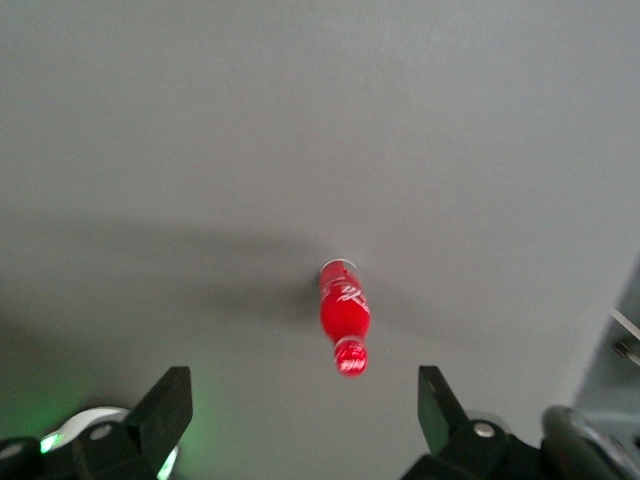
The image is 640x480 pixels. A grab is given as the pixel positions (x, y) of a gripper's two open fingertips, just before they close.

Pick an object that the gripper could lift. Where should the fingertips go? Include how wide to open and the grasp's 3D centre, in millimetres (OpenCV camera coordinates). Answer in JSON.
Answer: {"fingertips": [[326, 352], [370, 335]], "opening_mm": 41, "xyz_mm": [21, 90, 336]}

